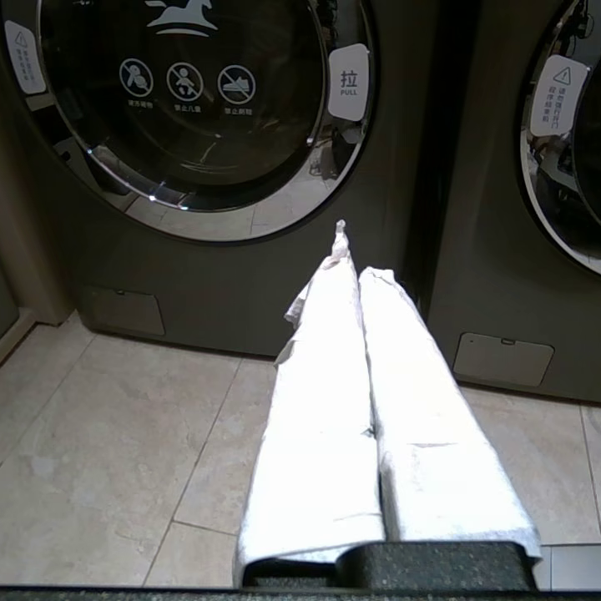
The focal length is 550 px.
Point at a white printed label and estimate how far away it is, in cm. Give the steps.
Location: (563, 73)
Edges: (535, 92), (576, 104)
Size in pixels = sqrt((576 - 535)**2 + (104 - 92)**2) = 43 px
Actual size ~ 5.4 cm
Depth = focal length * actual size / size in pixels = 550 * 5.4 / 43 = 69.1 cm
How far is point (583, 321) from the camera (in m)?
0.905
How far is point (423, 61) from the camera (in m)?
0.720
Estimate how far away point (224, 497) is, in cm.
90.8
